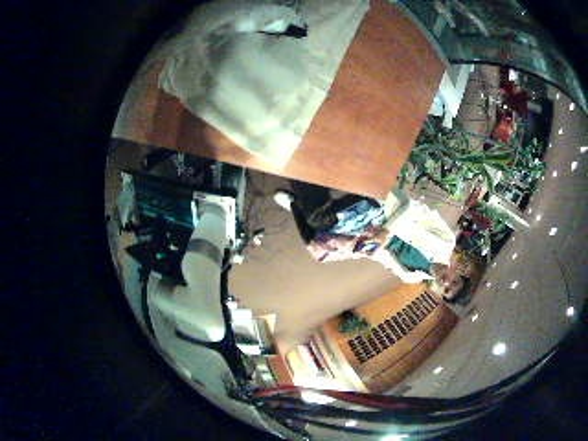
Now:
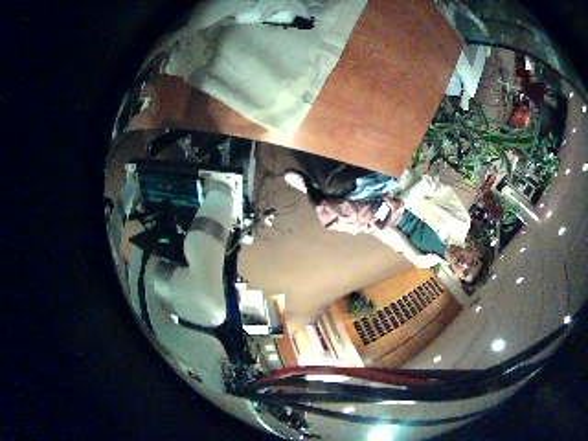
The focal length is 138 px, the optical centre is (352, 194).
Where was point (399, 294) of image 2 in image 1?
[393, 310]
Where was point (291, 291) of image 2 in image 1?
[282, 310]
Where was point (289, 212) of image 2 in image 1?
[278, 231]
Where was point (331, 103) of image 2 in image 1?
[320, 135]
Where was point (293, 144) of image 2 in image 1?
[284, 172]
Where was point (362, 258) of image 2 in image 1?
[353, 275]
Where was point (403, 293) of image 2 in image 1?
[397, 308]
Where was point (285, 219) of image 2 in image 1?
[274, 238]
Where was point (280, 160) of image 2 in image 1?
[270, 180]
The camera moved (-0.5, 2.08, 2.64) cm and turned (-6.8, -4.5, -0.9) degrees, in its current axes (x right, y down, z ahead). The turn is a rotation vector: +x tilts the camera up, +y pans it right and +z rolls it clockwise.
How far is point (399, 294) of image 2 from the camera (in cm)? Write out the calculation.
Same point in image 1: (393, 310)
Lens distortion: too large to triangulate
Estimated depth ≈ 379.2 cm
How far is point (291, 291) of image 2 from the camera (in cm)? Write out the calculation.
Same point in image 1: (282, 310)
Lens distortion: too large to triangulate
Estimated depth ≈ 230.6 cm
